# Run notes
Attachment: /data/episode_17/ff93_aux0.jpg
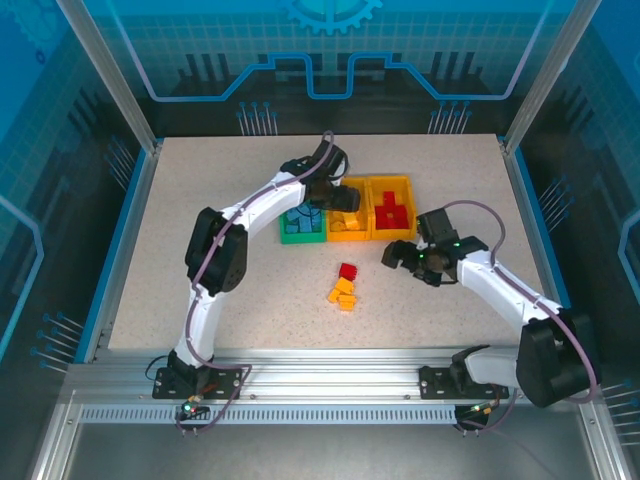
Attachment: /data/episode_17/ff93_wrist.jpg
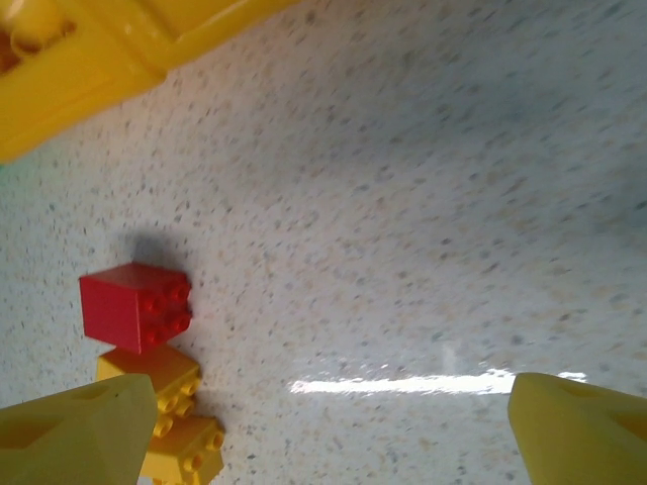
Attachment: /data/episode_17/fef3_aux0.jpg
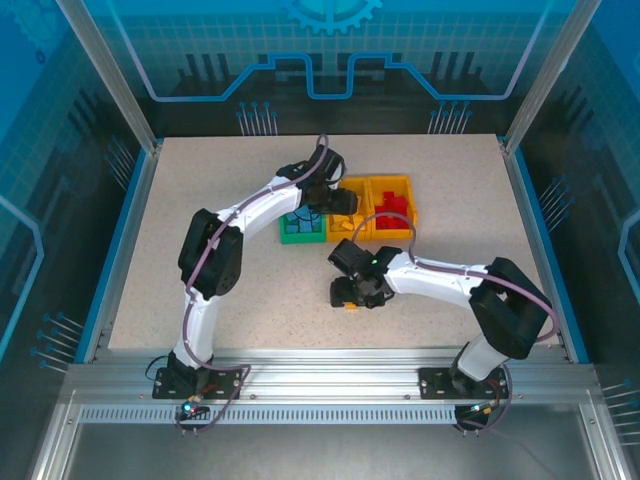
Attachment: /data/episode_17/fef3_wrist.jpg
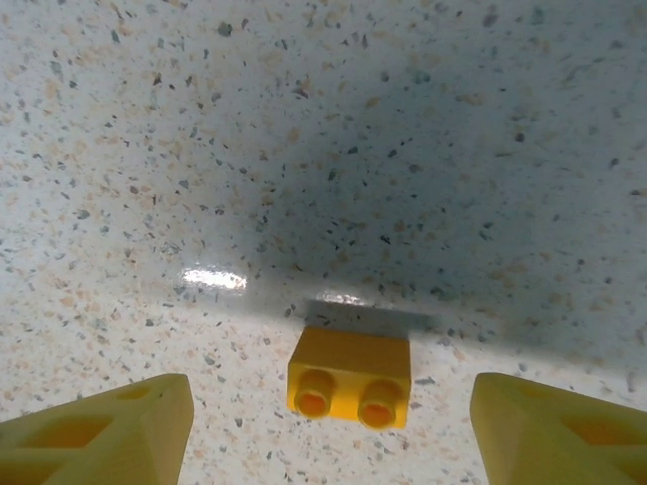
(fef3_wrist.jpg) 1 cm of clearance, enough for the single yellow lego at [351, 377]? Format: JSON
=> {"estimate": false}
